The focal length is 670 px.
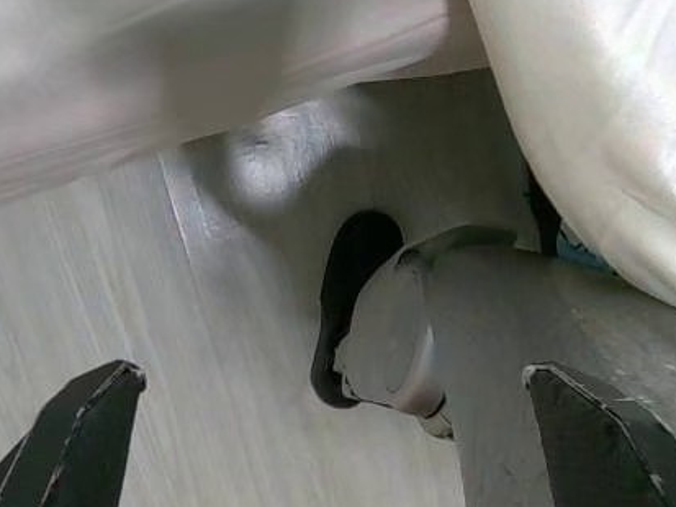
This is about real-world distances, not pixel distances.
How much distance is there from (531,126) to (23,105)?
13.5 cm

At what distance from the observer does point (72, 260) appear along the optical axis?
0.593m

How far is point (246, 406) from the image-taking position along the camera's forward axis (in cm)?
64.5

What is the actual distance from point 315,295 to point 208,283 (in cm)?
10.1

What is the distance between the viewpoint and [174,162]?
59.0 cm

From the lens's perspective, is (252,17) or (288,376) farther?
(288,376)

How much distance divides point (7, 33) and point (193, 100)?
0.056 meters

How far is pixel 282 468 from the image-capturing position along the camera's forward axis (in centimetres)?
66.3

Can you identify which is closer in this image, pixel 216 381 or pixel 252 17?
pixel 252 17

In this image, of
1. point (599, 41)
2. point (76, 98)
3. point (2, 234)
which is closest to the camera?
point (599, 41)

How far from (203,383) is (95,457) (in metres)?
0.567

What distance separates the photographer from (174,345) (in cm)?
62.3

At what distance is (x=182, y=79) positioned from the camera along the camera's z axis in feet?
0.623

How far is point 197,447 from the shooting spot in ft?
2.118

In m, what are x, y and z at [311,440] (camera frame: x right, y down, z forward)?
(-0.027, 0.188, 0.663)

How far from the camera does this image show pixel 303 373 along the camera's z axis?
649 mm

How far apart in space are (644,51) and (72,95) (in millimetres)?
142

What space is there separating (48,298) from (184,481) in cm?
22.6

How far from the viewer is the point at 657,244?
16.9cm

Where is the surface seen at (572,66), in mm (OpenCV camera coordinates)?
(52, -42, 153)

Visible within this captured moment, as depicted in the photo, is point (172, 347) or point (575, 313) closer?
point (575, 313)

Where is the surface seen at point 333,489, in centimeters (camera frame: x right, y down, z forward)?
(-0.6, 24.2, 67.5)

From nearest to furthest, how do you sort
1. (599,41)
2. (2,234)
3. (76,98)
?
1. (599,41)
2. (76,98)
3. (2,234)
